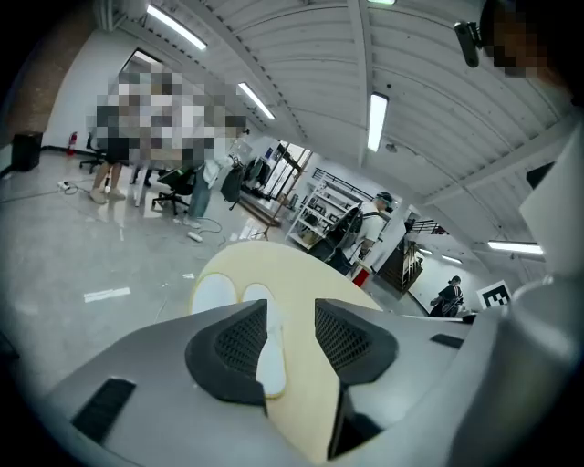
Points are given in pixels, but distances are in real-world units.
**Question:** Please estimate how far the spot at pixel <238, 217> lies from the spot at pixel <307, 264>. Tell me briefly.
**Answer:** ~9.1 ft

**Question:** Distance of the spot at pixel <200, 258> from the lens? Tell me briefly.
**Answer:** Roughly 4.4 ft.

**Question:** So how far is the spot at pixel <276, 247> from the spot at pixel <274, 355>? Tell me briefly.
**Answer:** About 1.9 ft.

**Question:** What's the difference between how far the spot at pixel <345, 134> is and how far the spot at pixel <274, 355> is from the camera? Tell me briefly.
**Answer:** Around 7.9 ft deeper.

